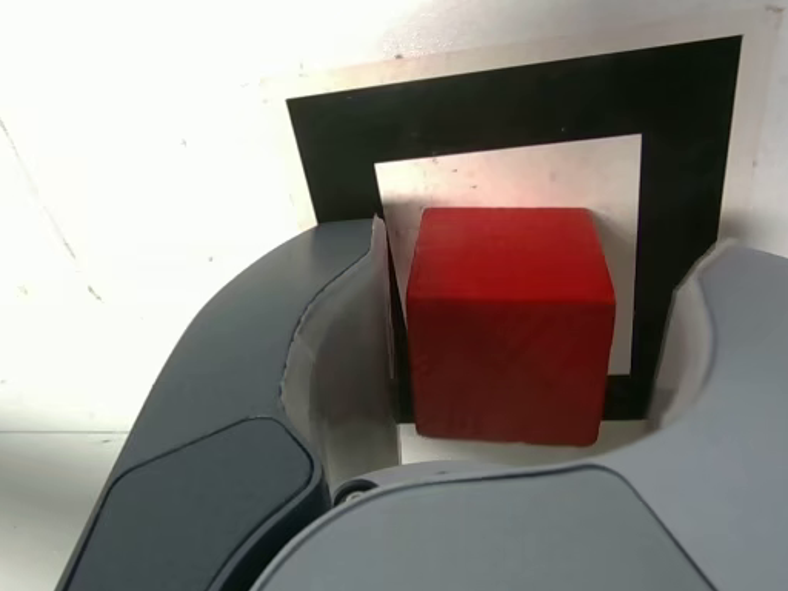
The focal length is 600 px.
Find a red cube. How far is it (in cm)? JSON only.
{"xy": [511, 302], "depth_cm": 11.6}
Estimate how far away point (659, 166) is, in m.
0.137
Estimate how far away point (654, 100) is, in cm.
12.9
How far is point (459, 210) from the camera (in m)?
0.149
